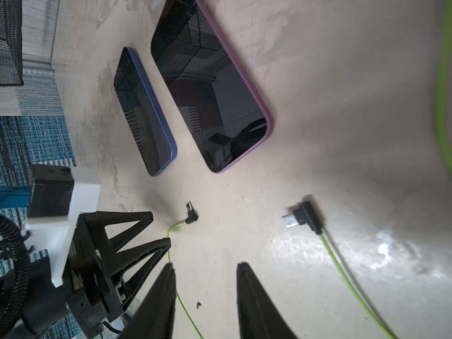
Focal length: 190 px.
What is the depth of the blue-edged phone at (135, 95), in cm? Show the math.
Physical size ~ 15.4 cm
Edge pixels: (120, 57), (165, 167)
Apparent size = sqrt((165 - 120)**2 + (167 - 57)**2) = 119 px
Depth = focal length * physical size / apparent size = 190 * 15.4 / 119 = 24.6 cm
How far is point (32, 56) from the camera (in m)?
0.603
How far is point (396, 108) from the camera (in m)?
0.092
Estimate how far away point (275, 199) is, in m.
0.146
